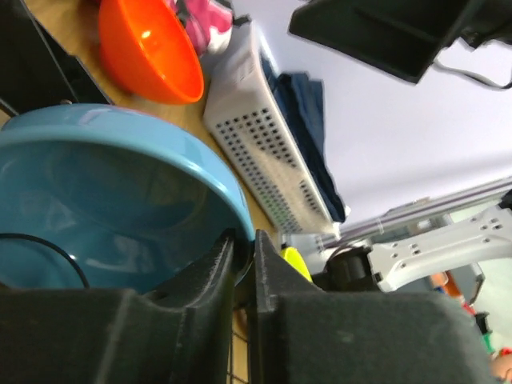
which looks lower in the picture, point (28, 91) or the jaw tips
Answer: The jaw tips are lower in the picture.
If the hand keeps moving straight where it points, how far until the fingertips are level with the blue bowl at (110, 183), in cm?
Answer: 2.1 cm along the approach axis.
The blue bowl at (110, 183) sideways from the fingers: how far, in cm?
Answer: My estimate is 6.6 cm left.
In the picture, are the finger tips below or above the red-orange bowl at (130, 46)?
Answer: In the picture, the finger tips are below the red-orange bowl at (130, 46).
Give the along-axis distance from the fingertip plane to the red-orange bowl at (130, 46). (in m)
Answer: Close to 0.149 m.
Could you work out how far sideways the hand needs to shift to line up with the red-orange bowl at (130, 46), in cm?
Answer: Roughly 8.7 cm left.
